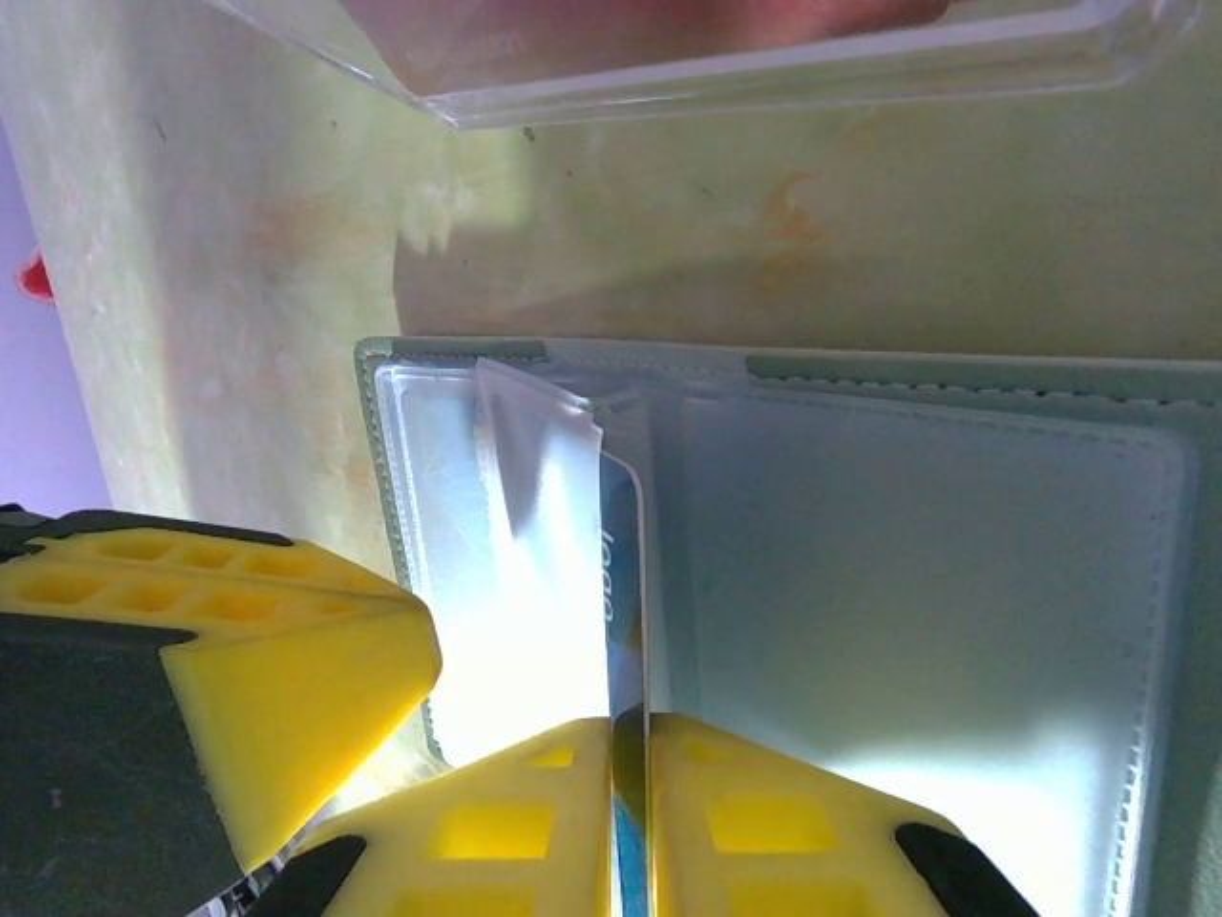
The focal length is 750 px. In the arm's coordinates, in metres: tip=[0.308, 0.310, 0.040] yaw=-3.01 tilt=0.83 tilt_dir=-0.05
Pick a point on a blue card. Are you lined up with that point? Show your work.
Blue card: pixel (623, 564)
Spot straight below the gripper: (748, 675)
Error right in the image ≈ -0.005 m
Error up in the image ≈ 0.023 m
Image right, in the arm's axes = (cos(yaw), sin(yaw)) = (cos(-3.01), sin(-3.01)) = (-0.991, -0.131)
Image up, in the arm's axes = (-sin(yaw), cos(yaw)) = (0.131, -0.991)
Move = error right × image right + error up × image up = -0.005 × (-0.991, -0.131) + 0.023 × (0.131, -0.991) = (0.008, -0.022) m
Goal = tip + move = (0.308, 0.310) + (0.008, -0.022) = (0.316, 0.288) m
Length of the move = √(0.008² + (-0.022)²) = 0.023 m
Lined up (within 0.02 m)? 0.023 ≥ 0.02, so no
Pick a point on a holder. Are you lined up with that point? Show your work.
Holder: pixel (955, 574)
Spot straight below the gripper: (748, 675)
Error right in the image ≈ 0.028 m
Error up in the image ≈ 0.026 m
Image right, in the arm's axes = (cos(yaw), sin(yaw)) = (cos(-3.01), sin(-3.01)) = (-0.991, -0.131)
Image up, in the arm's axes = (-sin(yaw), cos(yaw)) = (0.131, -0.991)
Move = error right × image right + error up × image up = 0.028 × (-0.991, -0.131) + 0.026 × (0.131, -0.991) = (-0.024, -0.029) m
Goal = tip + move = (0.308, 0.310) + (-0.024, -0.029) = (0.284, 0.281) m
Length of the move = √((-0.024)² + (-0.029)²) = 0.038 m
Lined up (within 0.02 m)? 0.038 ≥ 0.02, so no
